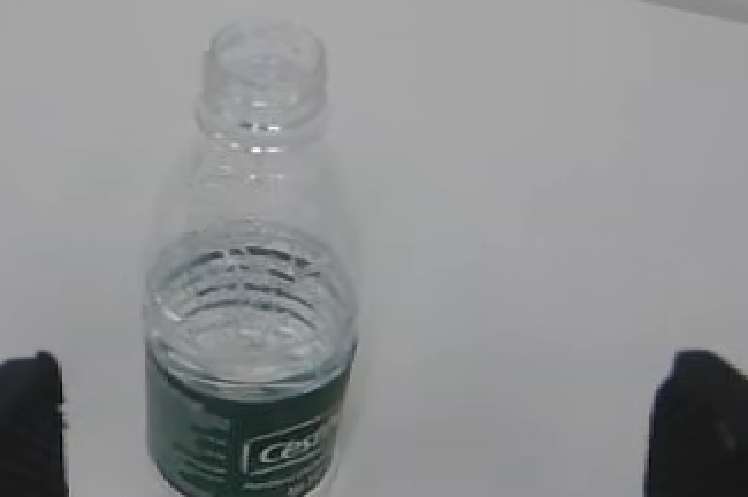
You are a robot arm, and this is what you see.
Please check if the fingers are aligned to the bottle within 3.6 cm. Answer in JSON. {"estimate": false}
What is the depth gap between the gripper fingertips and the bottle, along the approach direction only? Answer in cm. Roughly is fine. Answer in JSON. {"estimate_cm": 15}
